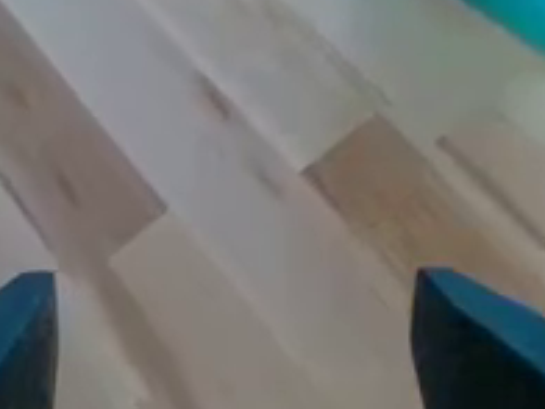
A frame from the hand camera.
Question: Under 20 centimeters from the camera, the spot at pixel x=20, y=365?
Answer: Yes

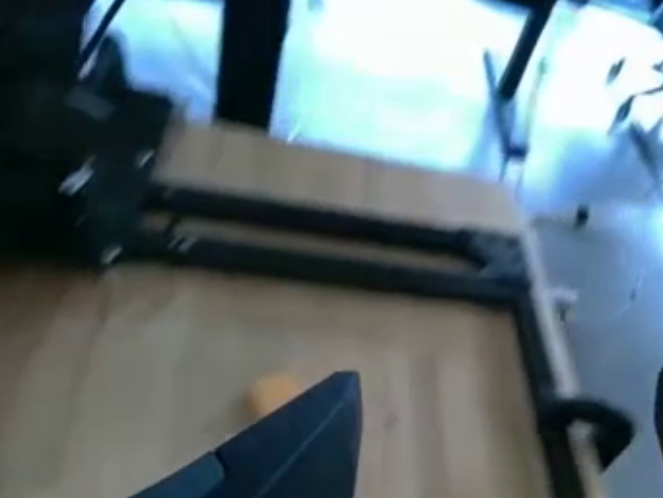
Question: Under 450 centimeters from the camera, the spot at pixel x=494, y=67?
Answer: Yes

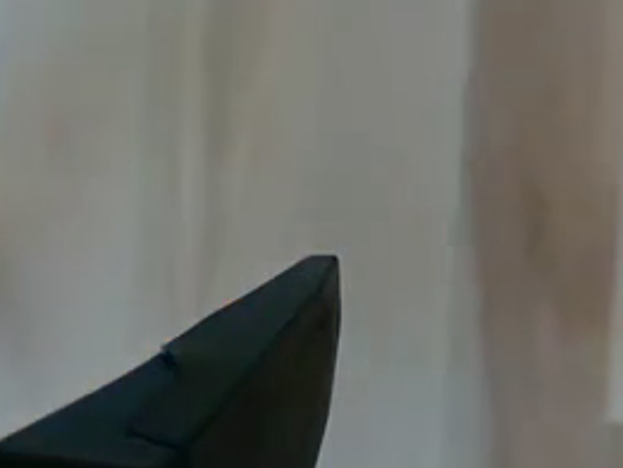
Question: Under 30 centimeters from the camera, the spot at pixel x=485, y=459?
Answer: Yes

